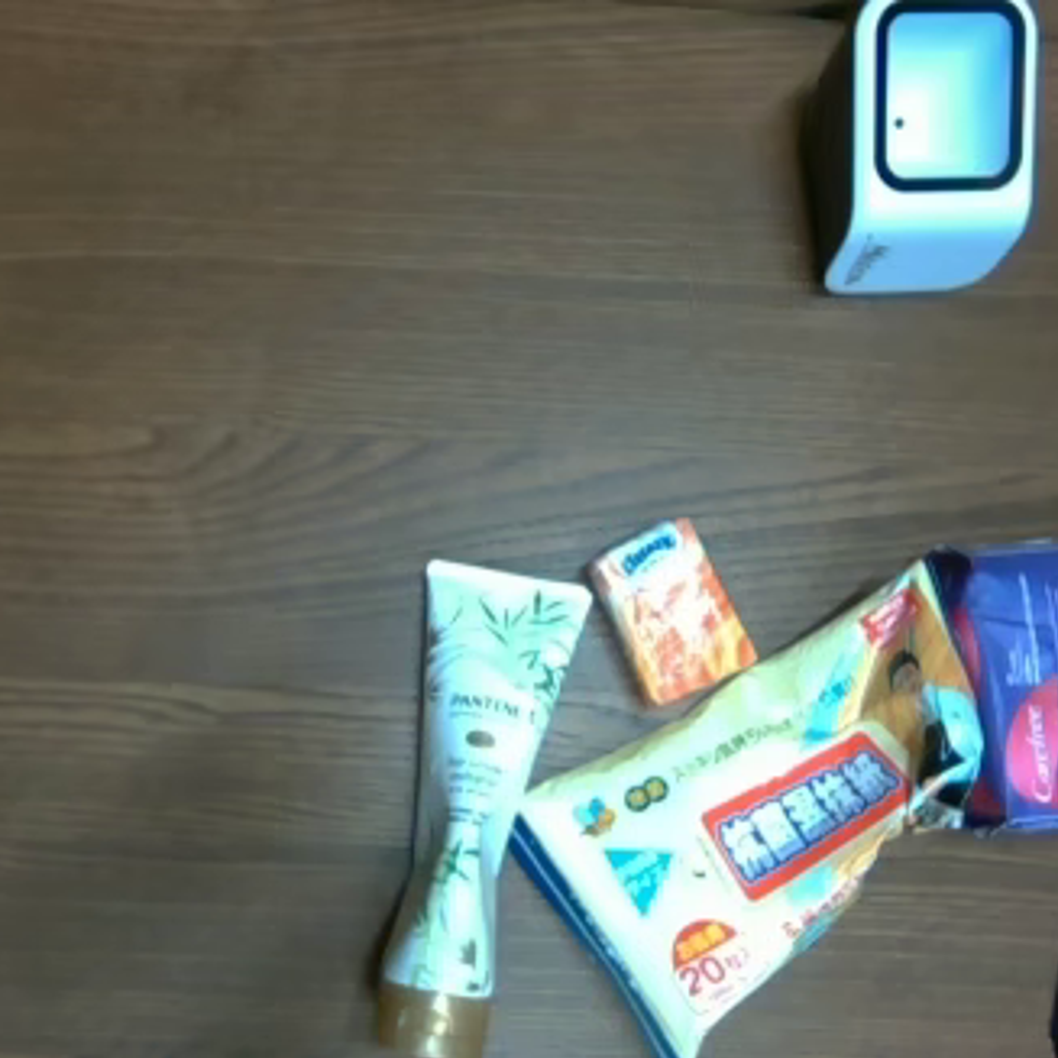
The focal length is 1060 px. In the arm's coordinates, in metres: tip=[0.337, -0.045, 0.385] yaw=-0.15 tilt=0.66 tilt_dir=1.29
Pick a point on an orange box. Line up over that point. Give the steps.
Orange box: pixel (658, 584)
Spot straight below the gripper: (389, 826)
Gap right in the image ≈ 0.118 m
Gap up in the image ≈ 0.111 m
Image right, in the arm's axes = (cos(yaw), sin(yaw)) = (cos(-0.15), sin(-0.15)) = (0.989, -0.149)
Image up, in the arm's axes = (-sin(yaw), cos(yaw)) = (0.149, 0.989)
Move = gap right × image right + gap up × image up = 0.118 × (0.989, -0.149) + 0.111 × (0.149, 0.989) = (0.133, 0.092) m
Target = tip + move = (0.337, -0.045) + (0.133, 0.092) = (0.470, 0.047) m
Distance to move = √(0.133² + 0.092²) = 0.162 m
Already lined up (within 0.02 m)? 0.162 ≥ 0.02, so no
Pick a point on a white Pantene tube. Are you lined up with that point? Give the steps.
White Pantene tube: pixel (499, 616)
Spot straight below the gripper: (389, 826)
Gap right in the image ≈ 0.046 m
Gap up in the image ≈ 0.095 m
Image right, in the arm's axes = (cos(yaw), sin(yaw)) = (cos(-0.15), sin(-0.15)) = (0.989, -0.149)
Image up, in the arm's axes = (-sin(yaw), cos(yaw)) = (0.149, 0.989)
Move = gap right × image right + gap up × image up = 0.046 × (0.989, -0.149) + 0.095 × (0.149, 0.989) = (0.060, 0.087) m
Target = tip + move = (0.337, -0.045) + (0.060, 0.087) = (0.397, 0.042) m
Distance to move = √(0.060² + 0.087²) = 0.106 m
Lined up (within 0.02 m)? 0.106 ≥ 0.02, so no
